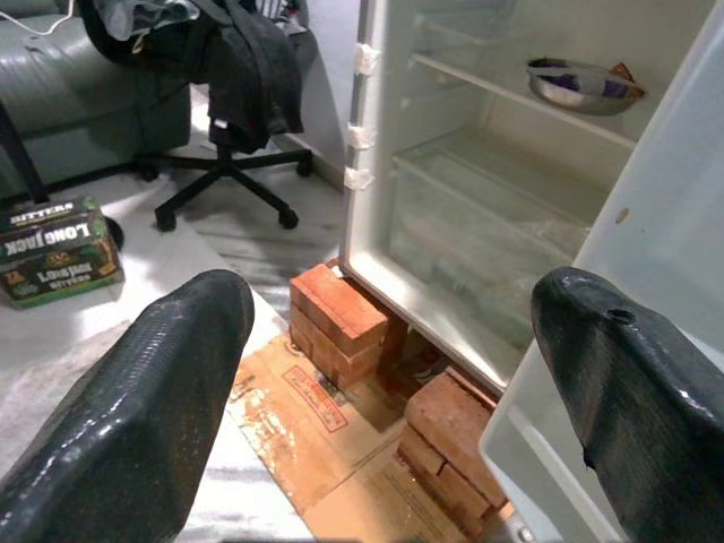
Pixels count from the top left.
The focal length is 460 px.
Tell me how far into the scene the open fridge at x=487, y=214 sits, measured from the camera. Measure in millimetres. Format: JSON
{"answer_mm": 729}
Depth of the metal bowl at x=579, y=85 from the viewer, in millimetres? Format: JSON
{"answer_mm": 586}
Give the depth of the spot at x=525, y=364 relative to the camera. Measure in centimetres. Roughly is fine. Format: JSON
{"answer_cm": 50}
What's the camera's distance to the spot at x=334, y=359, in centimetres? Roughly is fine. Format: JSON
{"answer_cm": 94}
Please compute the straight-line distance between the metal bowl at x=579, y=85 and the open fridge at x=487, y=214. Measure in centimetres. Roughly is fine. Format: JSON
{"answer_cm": 22}
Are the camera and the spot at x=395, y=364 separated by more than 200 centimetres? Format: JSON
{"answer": false}
